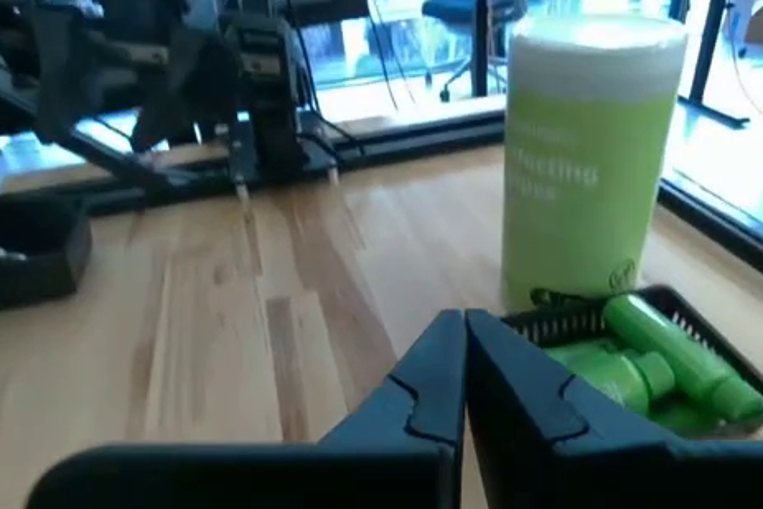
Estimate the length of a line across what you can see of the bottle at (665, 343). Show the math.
True size ≈ 9.6 cm
Edge pixels: (613, 299), (749, 416)
Size in pixels = √((749 - 613)² + (416 - 299)²) = 179 px
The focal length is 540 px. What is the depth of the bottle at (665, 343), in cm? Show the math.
Distance from the camera = focal length · true size / size in pixels = 540 · 9.6 / 179 = 29.0 cm
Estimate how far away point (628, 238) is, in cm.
35.0
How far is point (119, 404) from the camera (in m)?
0.368
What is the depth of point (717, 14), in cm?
284.1
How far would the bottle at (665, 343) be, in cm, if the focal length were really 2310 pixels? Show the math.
Distance from the camera = focal length · true size / size in pixels = 2310 · 9.6 / 179 = 123.9 cm
